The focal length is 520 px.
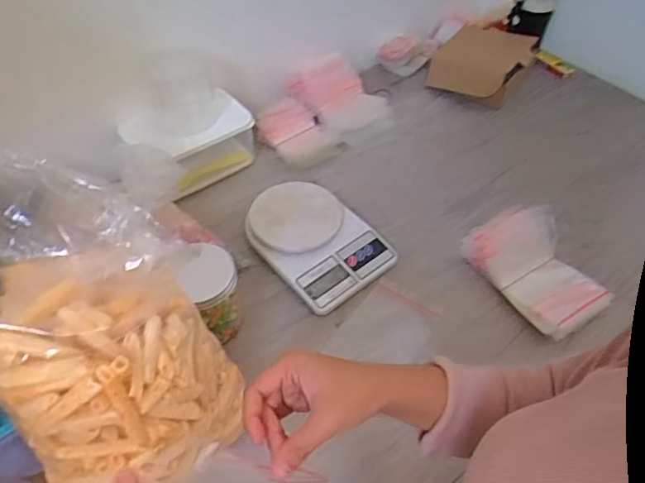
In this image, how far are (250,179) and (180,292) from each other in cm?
40.2

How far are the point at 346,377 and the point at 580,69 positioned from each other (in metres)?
0.985

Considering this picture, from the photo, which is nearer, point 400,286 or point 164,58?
point 400,286

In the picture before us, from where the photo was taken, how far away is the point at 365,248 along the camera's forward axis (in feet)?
2.474

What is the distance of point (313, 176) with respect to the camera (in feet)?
2.852

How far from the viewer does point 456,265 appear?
0.771m

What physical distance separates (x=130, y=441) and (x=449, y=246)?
525 mm

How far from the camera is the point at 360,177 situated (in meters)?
0.886

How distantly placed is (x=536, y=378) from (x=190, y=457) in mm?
326

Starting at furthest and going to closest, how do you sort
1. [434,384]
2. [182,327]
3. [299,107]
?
[299,107] → [182,327] → [434,384]

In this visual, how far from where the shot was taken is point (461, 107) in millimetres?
1004

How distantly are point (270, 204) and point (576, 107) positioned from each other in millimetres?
650

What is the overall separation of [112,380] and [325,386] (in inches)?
6.98

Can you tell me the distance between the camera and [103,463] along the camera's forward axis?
0.455m

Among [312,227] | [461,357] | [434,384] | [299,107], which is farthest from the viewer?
[299,107]

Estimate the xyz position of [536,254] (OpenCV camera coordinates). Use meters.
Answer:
(0.305, 0.018, 0.741)

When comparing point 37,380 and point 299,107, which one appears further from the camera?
point 299,107

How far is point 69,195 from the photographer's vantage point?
396mm

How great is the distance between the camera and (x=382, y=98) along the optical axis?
3.191ft

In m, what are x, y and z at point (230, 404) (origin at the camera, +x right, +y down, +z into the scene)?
(-0.096, 0.170, 0.543)

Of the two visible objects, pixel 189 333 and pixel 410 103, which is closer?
pixel 189 333

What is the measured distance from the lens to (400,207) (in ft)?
2.787

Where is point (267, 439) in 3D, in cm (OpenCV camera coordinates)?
(-3.8, 13.7, 35.9)
